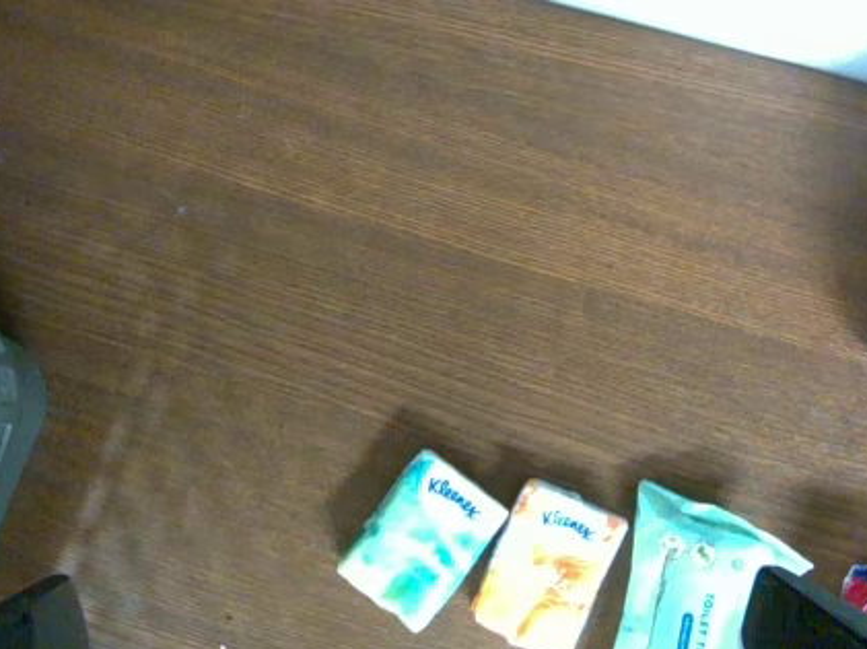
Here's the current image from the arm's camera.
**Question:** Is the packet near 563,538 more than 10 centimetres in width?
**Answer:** No

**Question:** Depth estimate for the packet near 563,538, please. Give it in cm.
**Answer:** Around 32.8 centimetres.

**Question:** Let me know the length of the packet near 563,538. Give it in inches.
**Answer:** It's 3.1 inches long.

